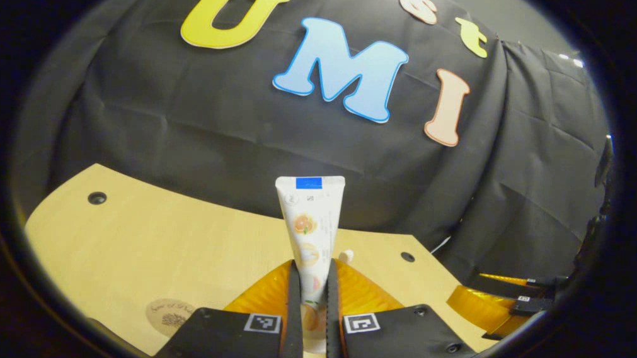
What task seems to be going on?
Gripping a white tube
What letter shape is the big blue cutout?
The letter M
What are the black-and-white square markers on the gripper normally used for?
Visual tracking by a camera
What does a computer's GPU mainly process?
Graphics and parallel computations
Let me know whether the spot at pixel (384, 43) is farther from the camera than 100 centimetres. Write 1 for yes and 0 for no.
0
